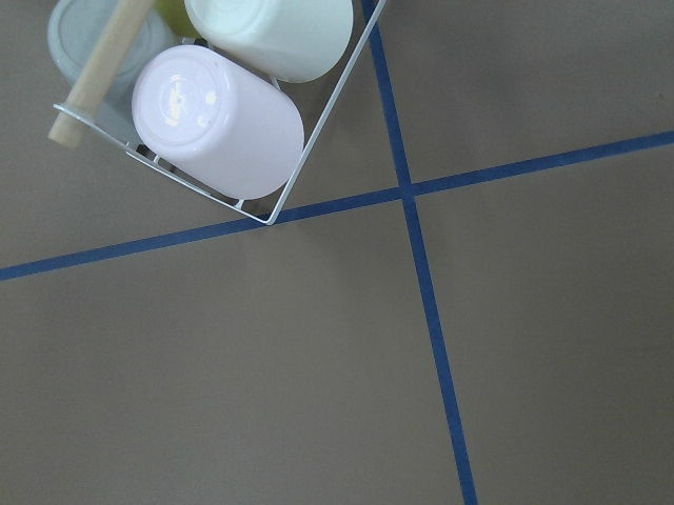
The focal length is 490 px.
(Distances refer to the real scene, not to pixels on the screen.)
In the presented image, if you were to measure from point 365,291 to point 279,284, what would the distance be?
6.9 cm

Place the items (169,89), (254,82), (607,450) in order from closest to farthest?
1. (169,89)
2. (254,82)
3. (607,450)

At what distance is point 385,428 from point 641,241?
0.241 meters

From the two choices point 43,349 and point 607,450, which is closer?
point 607,450

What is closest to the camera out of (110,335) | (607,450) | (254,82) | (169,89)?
(169,89)

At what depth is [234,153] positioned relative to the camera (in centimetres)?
25.0

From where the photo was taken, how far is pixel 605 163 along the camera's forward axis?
1.232 ft

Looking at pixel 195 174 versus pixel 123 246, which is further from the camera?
pixel 123 246

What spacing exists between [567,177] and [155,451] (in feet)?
1.278

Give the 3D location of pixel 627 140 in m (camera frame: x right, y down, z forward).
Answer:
(0.222, -0.088, 0.375)

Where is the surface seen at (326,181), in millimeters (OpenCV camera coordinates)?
(-8, -59, 393)

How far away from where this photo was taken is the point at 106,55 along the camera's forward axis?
0.752ft

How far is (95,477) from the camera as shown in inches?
15.53

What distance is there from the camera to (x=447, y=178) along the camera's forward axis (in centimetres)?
38.5

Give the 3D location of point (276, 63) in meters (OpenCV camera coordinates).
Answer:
(-0.035, -0.110, 0.280)

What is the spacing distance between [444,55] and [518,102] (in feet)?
0.227

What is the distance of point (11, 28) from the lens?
422mm

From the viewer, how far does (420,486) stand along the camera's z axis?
374 mm

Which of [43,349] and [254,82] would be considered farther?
[43,349]

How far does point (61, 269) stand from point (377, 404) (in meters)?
0.281

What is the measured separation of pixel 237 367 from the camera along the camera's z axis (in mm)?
390

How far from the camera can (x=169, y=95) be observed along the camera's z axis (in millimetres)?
236

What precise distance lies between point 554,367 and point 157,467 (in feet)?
1.050
